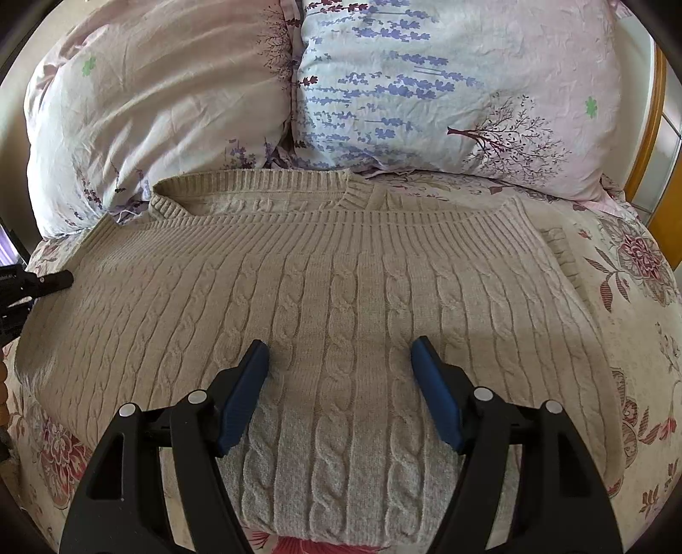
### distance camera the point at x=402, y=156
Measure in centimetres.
22.5 cm.

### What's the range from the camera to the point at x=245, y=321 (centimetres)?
12.4 cm.

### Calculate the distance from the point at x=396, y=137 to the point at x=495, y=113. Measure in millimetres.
100 mm.

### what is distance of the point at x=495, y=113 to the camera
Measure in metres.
0.174 m.

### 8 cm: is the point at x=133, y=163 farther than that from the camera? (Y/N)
Y.

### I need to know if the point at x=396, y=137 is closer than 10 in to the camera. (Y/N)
Y.

